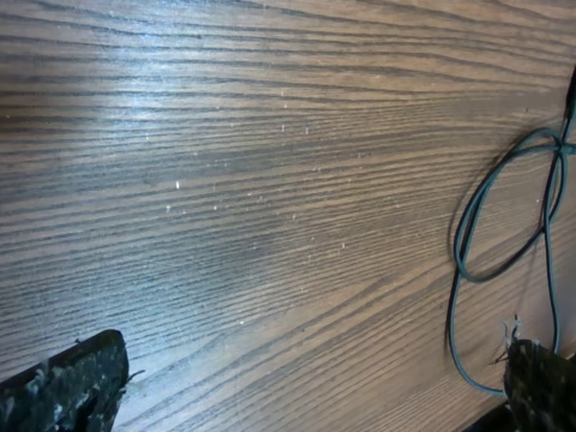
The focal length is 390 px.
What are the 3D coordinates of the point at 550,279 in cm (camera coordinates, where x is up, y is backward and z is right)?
(-6.0, -35.0, 25.1)

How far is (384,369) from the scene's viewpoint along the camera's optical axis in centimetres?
27.3

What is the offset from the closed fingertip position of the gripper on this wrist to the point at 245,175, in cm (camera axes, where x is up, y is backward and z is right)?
(5.2, -8.6, -2.6)

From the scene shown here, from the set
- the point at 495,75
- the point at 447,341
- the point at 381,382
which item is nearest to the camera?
the point at 495,75

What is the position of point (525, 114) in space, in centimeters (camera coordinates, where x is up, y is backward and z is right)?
(7.2, -26.1, 16.8)

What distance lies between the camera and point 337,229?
21.5cm

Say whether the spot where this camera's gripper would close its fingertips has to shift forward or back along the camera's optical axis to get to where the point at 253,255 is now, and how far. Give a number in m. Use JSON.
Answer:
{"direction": "forward", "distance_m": 0.100}

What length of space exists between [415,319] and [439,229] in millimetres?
69

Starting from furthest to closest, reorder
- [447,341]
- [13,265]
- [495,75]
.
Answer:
[447,341]
[495,75]
[13,265]

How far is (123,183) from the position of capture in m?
0.158

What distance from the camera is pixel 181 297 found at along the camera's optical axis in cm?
18.4

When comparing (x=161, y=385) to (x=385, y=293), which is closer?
(x=161, y=385)

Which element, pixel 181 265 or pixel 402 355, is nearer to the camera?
pixel 181 265

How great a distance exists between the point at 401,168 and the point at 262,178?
0.287 feet

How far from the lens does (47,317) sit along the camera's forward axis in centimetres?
16.1

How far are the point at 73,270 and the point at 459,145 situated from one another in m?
0.219

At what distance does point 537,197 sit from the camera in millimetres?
300

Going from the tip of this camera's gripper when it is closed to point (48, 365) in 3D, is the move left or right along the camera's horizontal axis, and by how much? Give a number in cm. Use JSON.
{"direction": "left", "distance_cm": 5.2}

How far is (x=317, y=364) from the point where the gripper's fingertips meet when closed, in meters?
0.156

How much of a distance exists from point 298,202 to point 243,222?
0.099 feet

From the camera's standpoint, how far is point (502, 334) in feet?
1.122

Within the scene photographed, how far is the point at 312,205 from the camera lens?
0.202m

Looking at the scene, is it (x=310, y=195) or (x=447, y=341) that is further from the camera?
(x=447, y=341)

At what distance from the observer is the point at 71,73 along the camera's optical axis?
14.0 cm

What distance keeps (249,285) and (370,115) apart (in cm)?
10.7

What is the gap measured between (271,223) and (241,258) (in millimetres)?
22

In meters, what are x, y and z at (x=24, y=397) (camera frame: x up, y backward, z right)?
(-0.030, -0.067, -0.043)
